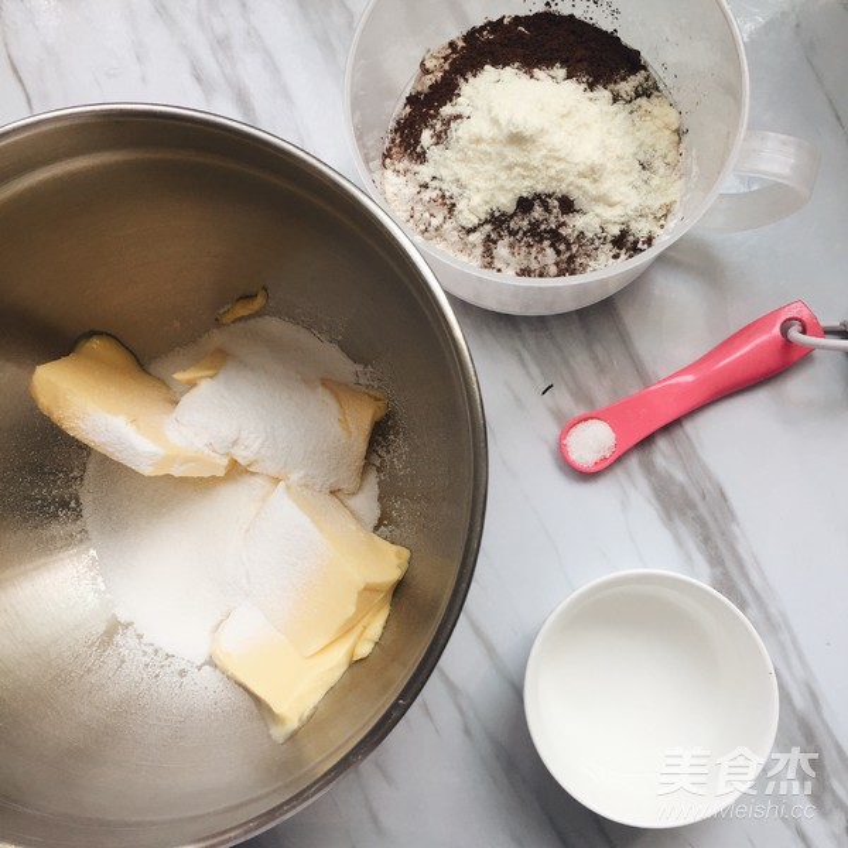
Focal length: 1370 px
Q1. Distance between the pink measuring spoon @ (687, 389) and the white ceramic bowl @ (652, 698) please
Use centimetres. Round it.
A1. 11 centimetres

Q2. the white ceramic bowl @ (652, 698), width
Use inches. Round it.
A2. 3 inches

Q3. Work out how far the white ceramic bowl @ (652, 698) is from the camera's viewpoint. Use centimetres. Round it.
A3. 47 centimetres

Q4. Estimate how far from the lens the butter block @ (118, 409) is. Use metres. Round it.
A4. 0.43 metres

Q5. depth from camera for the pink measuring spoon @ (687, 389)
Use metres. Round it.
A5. 0.47 metres

